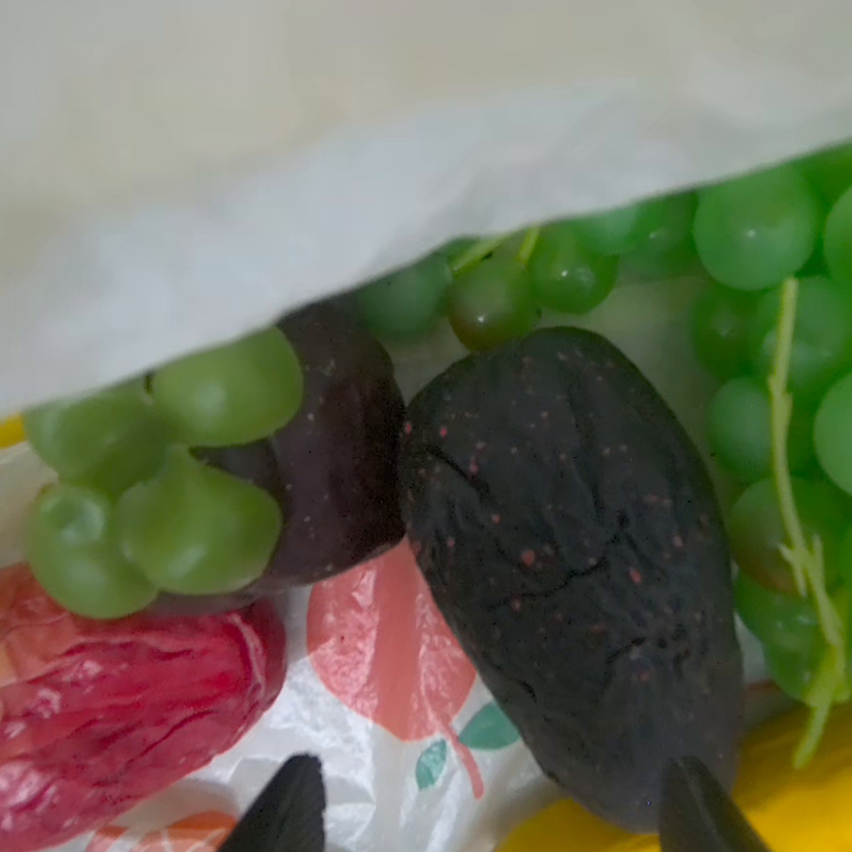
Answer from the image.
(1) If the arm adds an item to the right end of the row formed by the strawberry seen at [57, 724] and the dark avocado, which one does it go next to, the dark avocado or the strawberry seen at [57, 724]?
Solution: the dark avocado
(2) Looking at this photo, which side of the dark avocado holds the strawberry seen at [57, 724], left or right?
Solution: left
